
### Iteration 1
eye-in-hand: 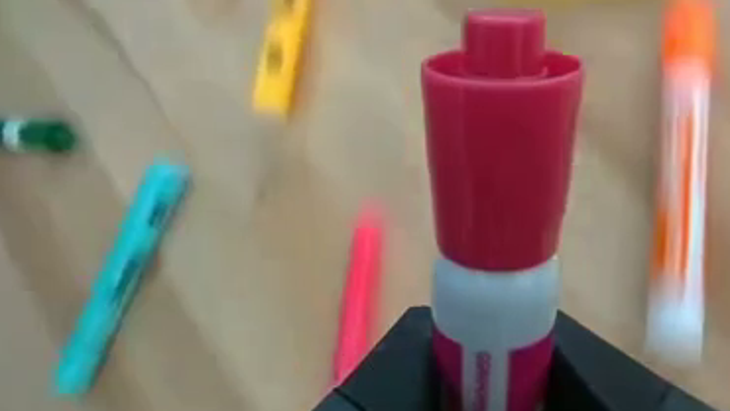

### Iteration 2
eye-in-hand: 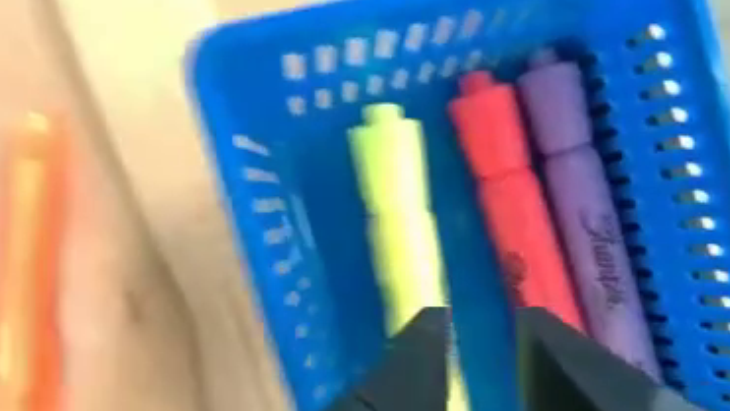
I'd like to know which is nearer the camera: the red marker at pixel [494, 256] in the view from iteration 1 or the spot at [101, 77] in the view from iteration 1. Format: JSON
{"result": "red marker at pixel [494, 256] in the view from iteration 1"}

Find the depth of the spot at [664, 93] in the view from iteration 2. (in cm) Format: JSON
{"result_cm": 15.5}


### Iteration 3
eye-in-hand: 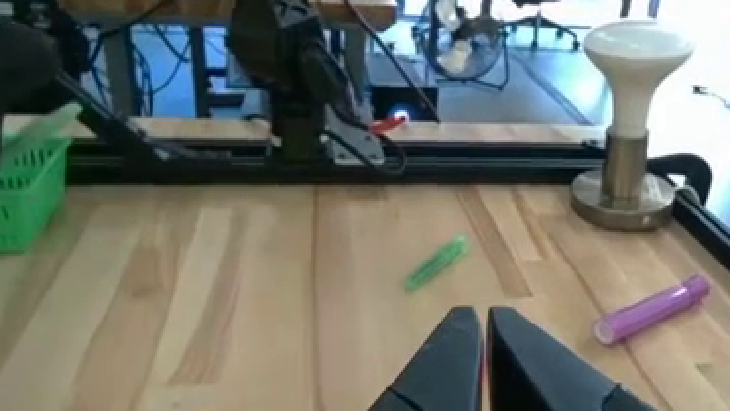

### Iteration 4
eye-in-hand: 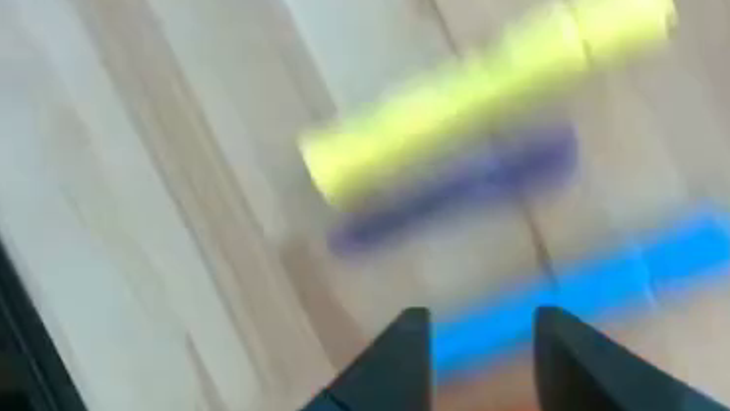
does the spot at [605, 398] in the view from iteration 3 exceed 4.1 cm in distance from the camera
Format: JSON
{"result": true}

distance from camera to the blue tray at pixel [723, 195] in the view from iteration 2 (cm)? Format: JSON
{"result_cm": 14.7}


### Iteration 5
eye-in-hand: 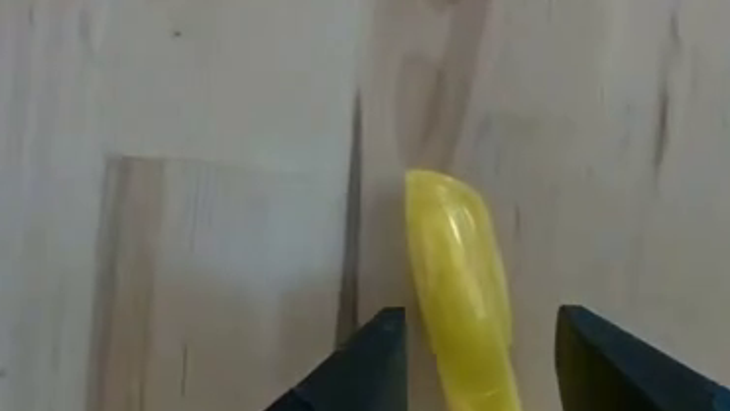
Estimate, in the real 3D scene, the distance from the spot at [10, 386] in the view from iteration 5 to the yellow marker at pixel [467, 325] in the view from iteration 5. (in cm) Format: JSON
{"result_cm": 8.3}

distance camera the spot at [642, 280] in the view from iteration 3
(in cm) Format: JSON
{"result_cm": 50.1}


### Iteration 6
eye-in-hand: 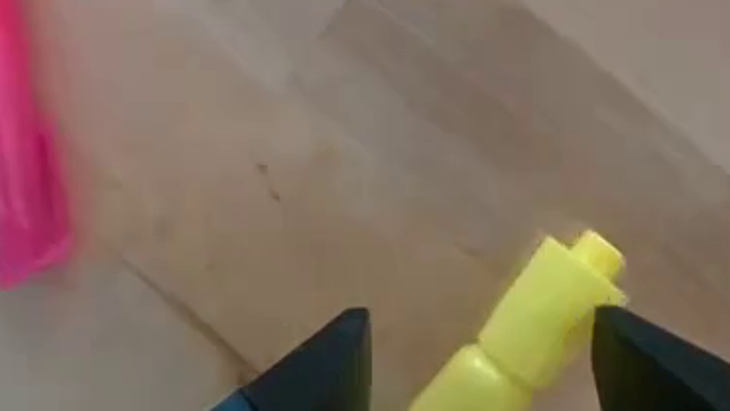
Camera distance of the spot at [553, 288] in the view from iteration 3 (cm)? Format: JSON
{"result_cm": 48.7}

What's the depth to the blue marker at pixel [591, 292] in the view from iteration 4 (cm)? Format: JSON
{"result_cm": 20.0}

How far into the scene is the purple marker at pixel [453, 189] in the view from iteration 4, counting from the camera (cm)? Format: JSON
{"result_cm": 21.7}

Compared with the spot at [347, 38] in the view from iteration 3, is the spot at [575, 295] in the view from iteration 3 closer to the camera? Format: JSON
{"result": true}

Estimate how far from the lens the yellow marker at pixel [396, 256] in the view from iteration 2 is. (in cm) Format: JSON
{"result_cm": 17.2}

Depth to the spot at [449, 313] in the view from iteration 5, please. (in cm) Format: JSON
{"result_cm": 10.9}

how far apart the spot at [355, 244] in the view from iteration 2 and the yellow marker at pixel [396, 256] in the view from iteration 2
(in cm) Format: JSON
{"result_cm": 1.6}

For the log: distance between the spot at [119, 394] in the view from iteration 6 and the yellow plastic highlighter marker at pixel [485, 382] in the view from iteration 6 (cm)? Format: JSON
{"result_cm": 7.6}

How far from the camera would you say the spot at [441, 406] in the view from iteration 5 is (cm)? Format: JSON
{"result_cm": 11.4}

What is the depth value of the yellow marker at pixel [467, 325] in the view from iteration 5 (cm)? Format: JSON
{"result_cm": 10.9}

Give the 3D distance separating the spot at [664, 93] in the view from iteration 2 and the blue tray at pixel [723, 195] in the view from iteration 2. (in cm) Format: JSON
{"result_cm": 2.9}

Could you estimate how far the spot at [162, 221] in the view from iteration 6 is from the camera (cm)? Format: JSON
{"result_cm": 13.4}

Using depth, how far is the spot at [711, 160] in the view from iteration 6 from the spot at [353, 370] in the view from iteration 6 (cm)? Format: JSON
{"result_cm": 8.3}

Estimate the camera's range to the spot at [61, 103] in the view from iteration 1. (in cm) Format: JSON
{"result_cm": 38.6}

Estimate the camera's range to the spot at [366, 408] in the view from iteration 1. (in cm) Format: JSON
{"result_cm": 6.9}

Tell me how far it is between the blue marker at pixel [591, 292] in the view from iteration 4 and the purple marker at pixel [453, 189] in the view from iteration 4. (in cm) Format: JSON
{"result_cm": 5.7}

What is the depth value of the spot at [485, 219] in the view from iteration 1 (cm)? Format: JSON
{"result_cm": 7.3}

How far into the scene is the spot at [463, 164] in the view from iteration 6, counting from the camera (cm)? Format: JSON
{"result_cm": 12.5}

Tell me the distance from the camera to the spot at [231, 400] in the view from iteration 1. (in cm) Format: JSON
{"result_cm": 29.0}

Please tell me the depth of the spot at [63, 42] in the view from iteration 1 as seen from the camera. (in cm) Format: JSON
{"result_cm": 39.8}

